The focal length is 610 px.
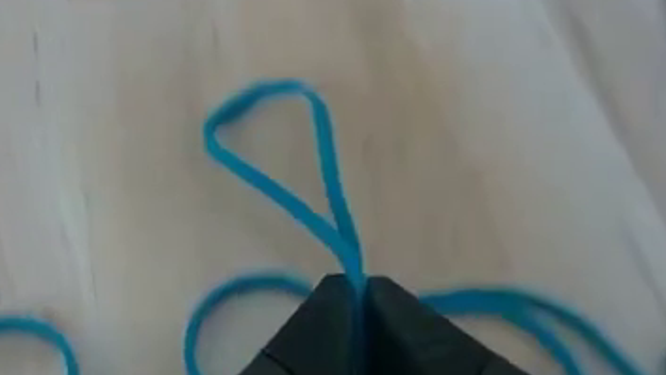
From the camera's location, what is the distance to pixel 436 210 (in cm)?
14.3

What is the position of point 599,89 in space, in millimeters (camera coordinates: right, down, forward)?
(72, -27, 171)

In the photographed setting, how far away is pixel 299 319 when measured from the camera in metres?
0.085

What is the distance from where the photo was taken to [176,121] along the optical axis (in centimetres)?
14.4

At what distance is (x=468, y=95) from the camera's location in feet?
0.533

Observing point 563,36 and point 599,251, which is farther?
point 563,36

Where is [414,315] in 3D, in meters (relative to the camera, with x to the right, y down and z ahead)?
(0.011, 0.018, 0.088)

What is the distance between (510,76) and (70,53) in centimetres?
11.5

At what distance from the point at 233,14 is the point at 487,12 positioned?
0.241ft

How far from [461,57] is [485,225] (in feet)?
0.167

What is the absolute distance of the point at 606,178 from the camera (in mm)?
156

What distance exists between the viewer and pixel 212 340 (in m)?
0.120

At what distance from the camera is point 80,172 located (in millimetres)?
133

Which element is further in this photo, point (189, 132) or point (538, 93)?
point (538, 93)

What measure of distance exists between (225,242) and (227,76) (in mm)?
45

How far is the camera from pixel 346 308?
0.091 metres

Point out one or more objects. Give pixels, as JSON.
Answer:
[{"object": "teal rubber band", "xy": [283, 163]}]

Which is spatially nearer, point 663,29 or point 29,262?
point 29,262
